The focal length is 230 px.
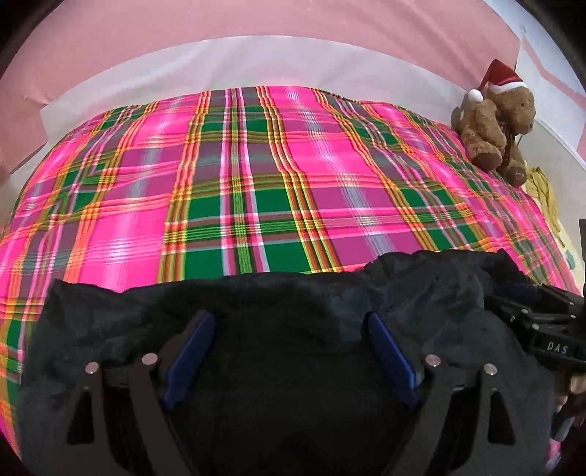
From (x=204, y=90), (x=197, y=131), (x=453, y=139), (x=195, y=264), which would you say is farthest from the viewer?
(x=453, y=139)

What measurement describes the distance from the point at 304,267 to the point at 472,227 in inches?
11.42

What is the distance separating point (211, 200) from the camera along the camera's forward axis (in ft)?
0.77

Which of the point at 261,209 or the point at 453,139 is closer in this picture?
the point at 261,209

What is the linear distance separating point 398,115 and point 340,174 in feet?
1.34

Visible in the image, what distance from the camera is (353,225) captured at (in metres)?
0.24

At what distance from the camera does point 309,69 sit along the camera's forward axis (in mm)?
437

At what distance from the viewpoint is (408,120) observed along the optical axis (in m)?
0.48

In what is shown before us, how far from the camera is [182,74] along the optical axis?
38.1 cm

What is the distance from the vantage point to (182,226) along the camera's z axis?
8.24 inches

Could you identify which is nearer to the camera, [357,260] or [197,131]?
[357,260]

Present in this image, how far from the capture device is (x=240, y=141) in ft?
1.01

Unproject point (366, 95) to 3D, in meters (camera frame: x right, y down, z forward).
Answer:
(0.223, -0.451, 0.510)

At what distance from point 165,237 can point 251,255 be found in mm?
91

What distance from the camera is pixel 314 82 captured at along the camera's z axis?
1.546 ft

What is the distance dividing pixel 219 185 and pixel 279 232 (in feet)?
0.32

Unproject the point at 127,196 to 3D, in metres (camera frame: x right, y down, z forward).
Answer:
(-0.205, -0.070, 0.224)

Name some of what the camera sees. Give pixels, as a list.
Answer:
- pink wall (256, 21)
- yellow cloth (541, 189)
- Santa hat (504, 74)
- dark navy garment (278, 329)
